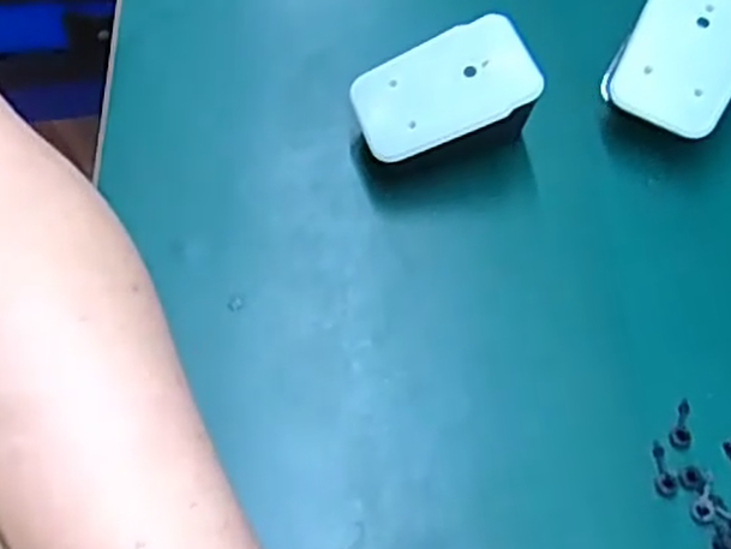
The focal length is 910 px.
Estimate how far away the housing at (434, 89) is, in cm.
36.2
